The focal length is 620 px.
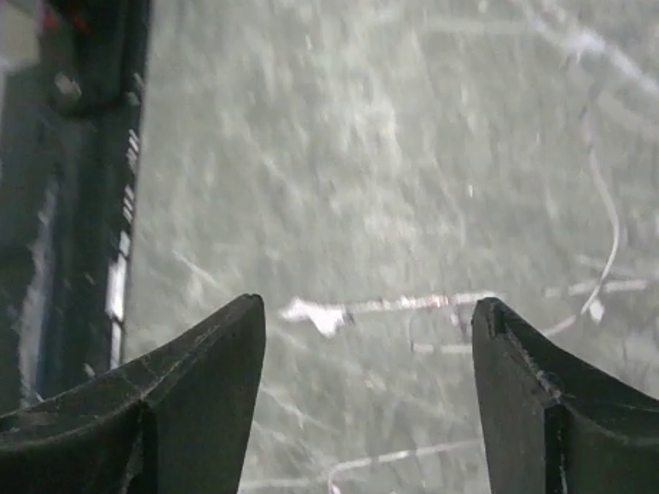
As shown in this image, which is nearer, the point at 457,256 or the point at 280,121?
the point at 457,256

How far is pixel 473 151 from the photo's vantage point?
0.287 m

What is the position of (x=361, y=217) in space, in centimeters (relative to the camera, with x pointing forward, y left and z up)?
(30.9, -1.6, 1.5)

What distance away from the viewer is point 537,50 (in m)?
0.282

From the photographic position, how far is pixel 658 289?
23.8cm

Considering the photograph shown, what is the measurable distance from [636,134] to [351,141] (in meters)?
0.138

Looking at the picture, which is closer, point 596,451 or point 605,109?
point 596,451

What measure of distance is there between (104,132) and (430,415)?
27.2 centimetres

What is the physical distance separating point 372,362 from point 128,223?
0.180 meters

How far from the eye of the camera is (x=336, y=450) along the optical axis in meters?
0.290

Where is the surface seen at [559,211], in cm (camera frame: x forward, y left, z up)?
(26.3, -10.0, 1.5)

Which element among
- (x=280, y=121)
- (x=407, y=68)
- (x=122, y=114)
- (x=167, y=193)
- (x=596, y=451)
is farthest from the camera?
(x=122, y=114)

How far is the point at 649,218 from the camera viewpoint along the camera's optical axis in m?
0.244

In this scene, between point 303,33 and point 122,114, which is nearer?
point 303,33

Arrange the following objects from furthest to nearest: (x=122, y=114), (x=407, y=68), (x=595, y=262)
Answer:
(x=122, y=114), (x=407, y=68), (x=595, y=262)

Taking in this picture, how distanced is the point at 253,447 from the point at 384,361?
0.080 meters

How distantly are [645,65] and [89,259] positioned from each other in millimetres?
323

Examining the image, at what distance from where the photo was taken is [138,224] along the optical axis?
0.379m

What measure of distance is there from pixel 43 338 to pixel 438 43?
0.286 metres

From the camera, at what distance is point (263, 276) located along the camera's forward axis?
33.0 centimetres

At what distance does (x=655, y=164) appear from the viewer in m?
0.247

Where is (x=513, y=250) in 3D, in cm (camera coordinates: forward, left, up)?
(26.9, -8.2, -0.2)

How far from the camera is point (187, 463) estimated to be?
9.8cm
